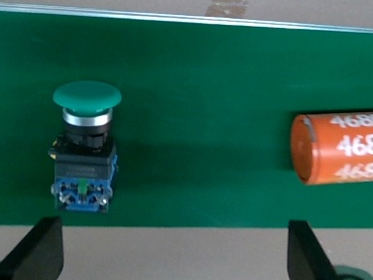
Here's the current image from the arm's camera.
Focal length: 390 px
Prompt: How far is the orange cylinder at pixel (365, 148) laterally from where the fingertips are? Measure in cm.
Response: Just about 11.1 cm to the right.

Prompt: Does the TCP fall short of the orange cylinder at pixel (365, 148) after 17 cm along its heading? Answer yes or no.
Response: No

